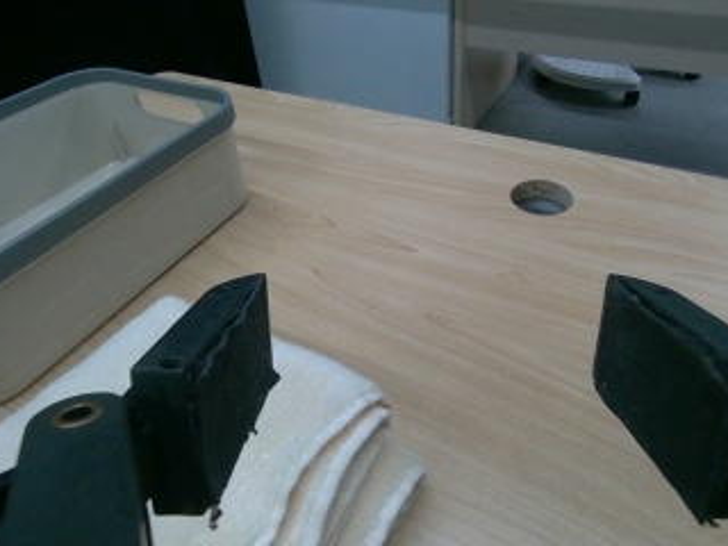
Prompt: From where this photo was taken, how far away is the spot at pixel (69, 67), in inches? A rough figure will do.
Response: roughly 43 in

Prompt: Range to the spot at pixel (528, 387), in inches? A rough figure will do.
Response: roughly 11 in

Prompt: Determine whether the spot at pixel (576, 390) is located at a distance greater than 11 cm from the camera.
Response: yes

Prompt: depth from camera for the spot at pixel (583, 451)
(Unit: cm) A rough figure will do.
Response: roughly 24 cm

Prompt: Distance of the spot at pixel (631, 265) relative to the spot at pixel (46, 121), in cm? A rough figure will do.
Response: roughly 49 cm

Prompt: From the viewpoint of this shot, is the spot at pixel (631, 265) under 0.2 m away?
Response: no

